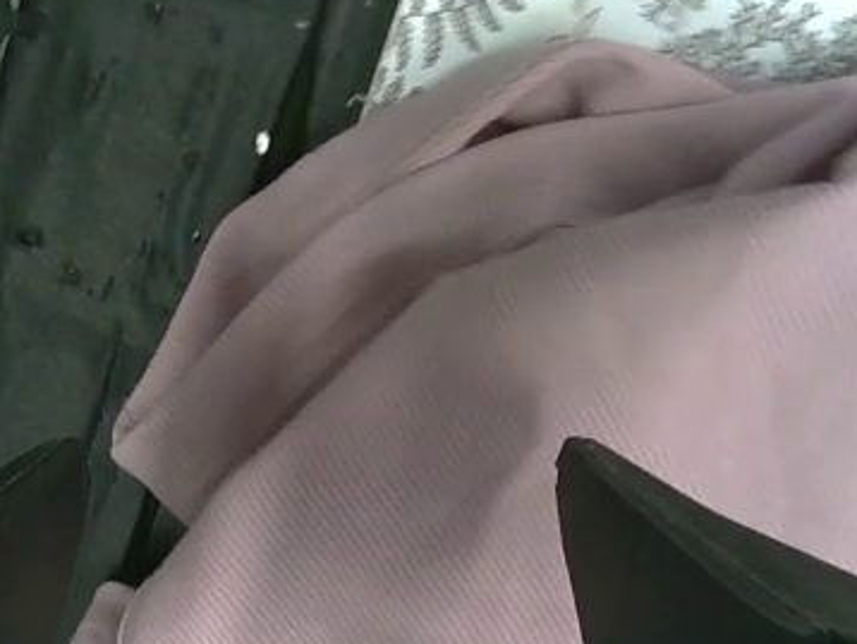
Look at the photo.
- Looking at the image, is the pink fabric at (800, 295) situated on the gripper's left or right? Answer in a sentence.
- From the hand's current position, the pink fabric at (800, 295) is to the right.
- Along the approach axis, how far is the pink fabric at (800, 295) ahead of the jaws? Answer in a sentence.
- The approach-axis offset between the TCP and the pink fabric at (800, 295) is 25 mm.
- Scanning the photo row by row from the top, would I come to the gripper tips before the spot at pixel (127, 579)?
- Yes.
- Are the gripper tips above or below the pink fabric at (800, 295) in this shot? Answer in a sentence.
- The gripper tips appear below the pink fabric at (800, 295) in the shot.
